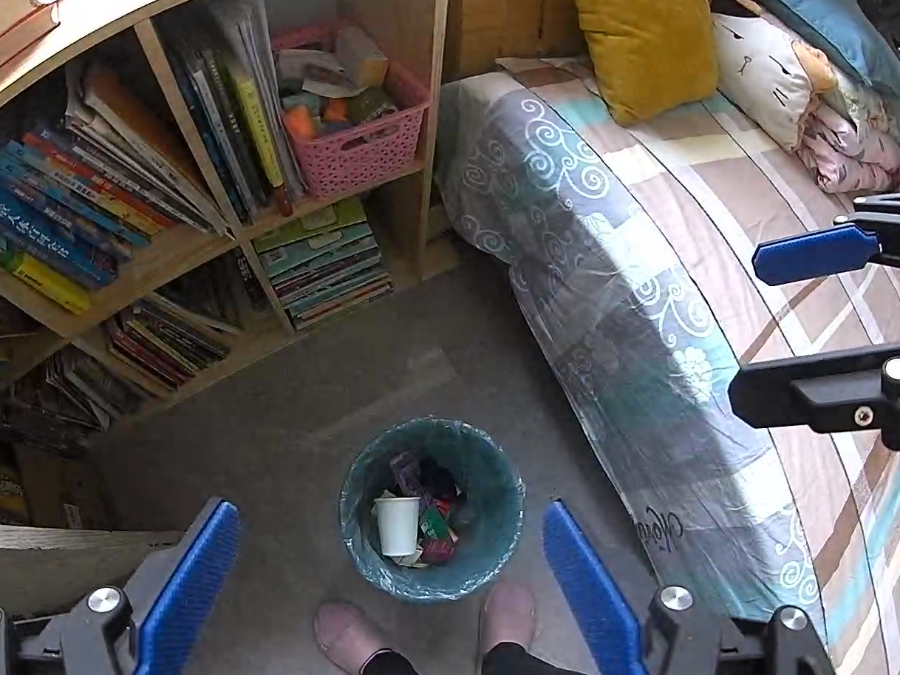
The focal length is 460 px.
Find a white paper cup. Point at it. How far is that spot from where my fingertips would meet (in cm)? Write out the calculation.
Where the fingertips would meet: at (389, 513), depth ≈ 13.1 cm
White paper cup: at (395, 513), depth ≈ 70.6 cm
Forward = object depth - fingertip depth = 70.6 - 13.1 = 57.5 cm
Right of the fingertips ≈ 0.8 cm
Down from the fingertips ≈ 15.4 cm
Straight-line distance = √(forward² + right² + down²) = √(57.5² + 0.8² + 15.4²) = 59.5 cm
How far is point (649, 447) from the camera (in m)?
0.581
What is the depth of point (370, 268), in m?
0.836
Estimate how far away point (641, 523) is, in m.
0.677
